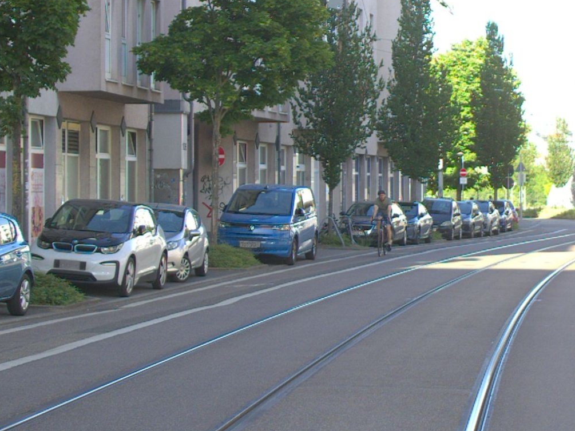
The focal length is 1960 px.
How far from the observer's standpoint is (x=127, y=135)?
159 ft

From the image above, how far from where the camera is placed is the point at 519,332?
2179 centimetres

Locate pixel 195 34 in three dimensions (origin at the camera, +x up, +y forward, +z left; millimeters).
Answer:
(4049, 44174, 2059)

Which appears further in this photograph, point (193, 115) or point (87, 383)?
point (193, 115)

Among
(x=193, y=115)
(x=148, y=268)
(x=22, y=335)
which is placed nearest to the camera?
(x=22, y=335)

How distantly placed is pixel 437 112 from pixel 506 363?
54.8 meters

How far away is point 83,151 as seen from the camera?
44531 mm

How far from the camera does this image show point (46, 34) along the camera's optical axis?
30.1 metres

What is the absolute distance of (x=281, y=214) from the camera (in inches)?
1851

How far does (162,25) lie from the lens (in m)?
47.0

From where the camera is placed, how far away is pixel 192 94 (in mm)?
52886

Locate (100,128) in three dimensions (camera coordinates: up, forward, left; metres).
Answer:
(2.01, 45.76, 4.35)

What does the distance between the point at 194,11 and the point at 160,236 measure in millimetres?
19692

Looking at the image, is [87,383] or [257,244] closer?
[87,383]

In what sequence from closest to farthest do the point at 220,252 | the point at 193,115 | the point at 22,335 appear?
the point at 22,335, the point at 220,252, the point at 193,115

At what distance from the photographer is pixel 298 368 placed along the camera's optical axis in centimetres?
1726

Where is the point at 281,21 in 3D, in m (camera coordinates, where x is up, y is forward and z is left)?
(4.27, 43.45, 0.12)

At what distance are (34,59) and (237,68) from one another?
14748 mm

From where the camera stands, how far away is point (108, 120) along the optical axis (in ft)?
150

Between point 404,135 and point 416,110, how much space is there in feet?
3.51

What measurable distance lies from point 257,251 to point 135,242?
1183 cm

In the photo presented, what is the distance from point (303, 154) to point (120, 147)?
1875 centimetres
